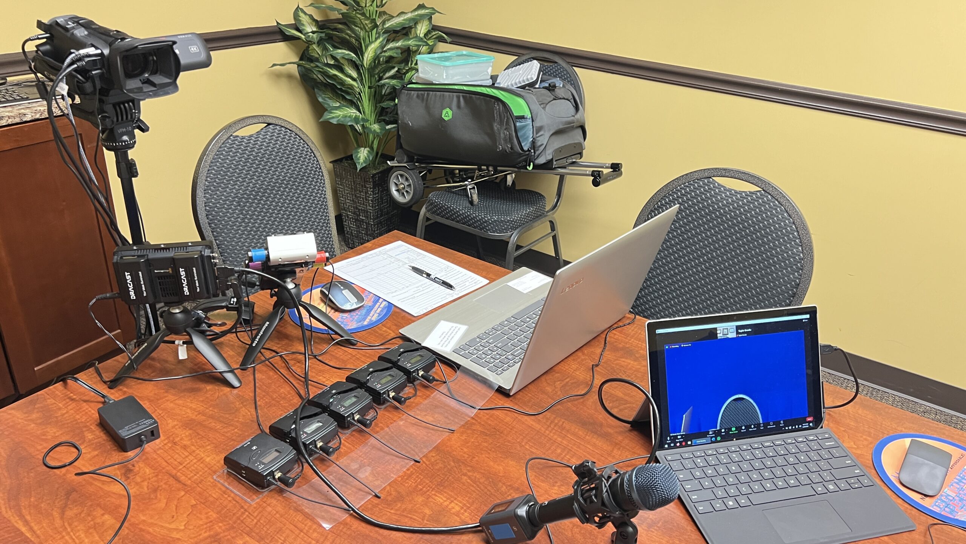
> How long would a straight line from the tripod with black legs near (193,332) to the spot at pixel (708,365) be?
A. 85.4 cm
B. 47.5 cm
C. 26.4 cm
A
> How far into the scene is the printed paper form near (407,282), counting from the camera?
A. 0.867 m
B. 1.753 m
B
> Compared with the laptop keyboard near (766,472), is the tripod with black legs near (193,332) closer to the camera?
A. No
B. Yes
A
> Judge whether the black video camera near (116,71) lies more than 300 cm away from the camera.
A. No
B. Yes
A
